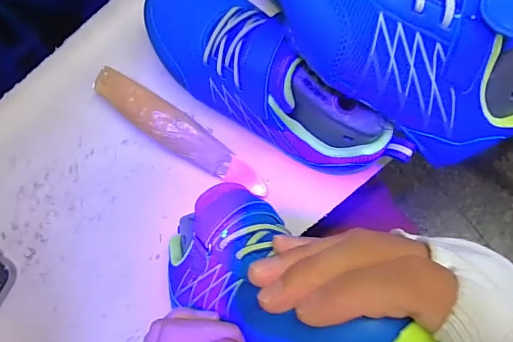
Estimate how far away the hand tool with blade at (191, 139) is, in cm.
33.7
